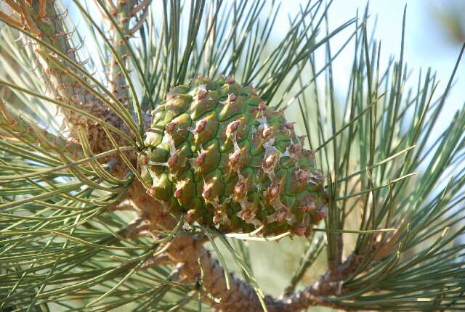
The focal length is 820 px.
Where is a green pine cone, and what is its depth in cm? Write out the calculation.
Pixel: (230, 161)
Endpoints: (152, 115), (323, 216)
Apparent size = √((323 − 152)² + (216 − 115)²) = 199 px
True size ≈ 11.0 cm
Depth = focal length × true size ÷ apparent size = 820 × 11.0 ÷ 199 = 45.3 cm
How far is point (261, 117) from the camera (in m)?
0.463
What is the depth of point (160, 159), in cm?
45.0
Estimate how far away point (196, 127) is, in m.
0.450
